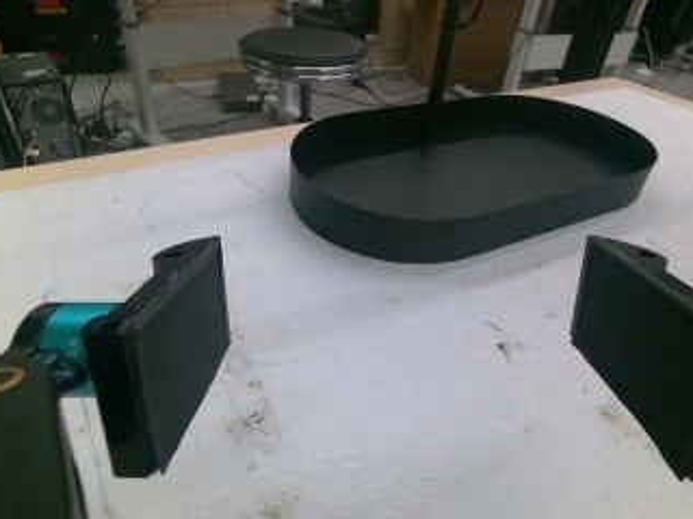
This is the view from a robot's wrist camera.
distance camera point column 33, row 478 4.7 centimetres
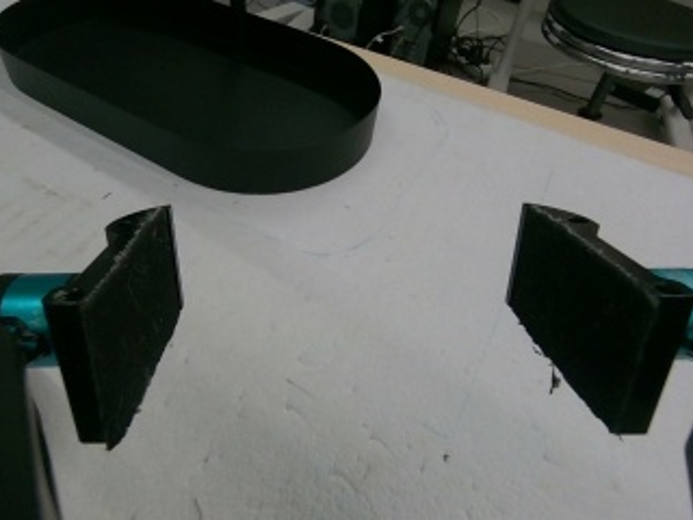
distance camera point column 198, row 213 24.7 centimetres
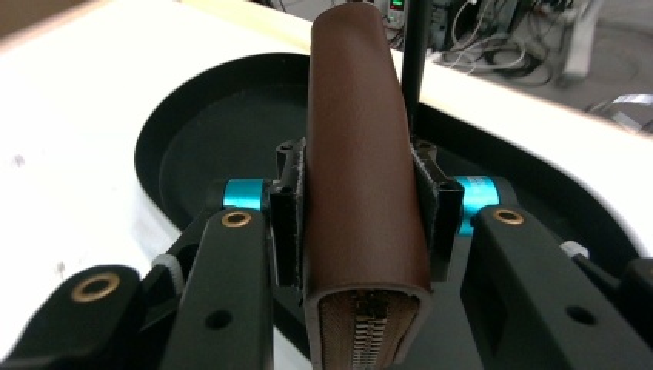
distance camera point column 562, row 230 17.6 centimetres
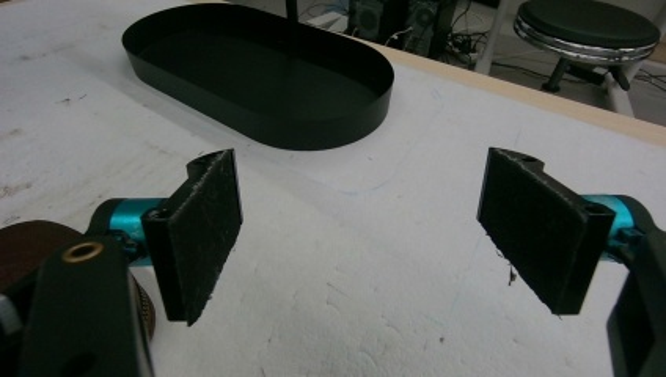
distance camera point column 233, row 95 32.7 centimetres
